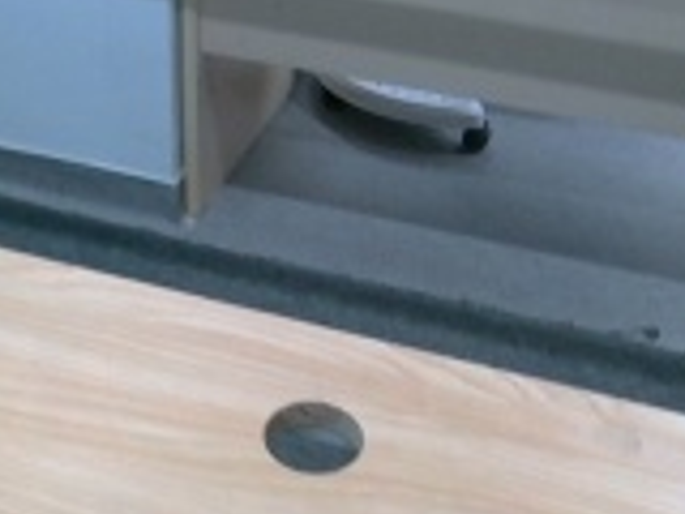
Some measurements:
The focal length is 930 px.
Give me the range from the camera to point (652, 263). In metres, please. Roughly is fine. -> About 1.69 metres from the camera.
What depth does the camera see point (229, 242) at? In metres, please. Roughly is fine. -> Roughly 1.63 metres from the viewpoint.
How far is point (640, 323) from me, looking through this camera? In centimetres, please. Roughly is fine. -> It's 155 centimetres away.
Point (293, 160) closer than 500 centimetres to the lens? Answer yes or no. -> Yes.
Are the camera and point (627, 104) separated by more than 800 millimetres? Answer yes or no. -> Yes.
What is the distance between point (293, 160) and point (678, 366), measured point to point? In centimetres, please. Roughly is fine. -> Estimated: 83 centimetres.
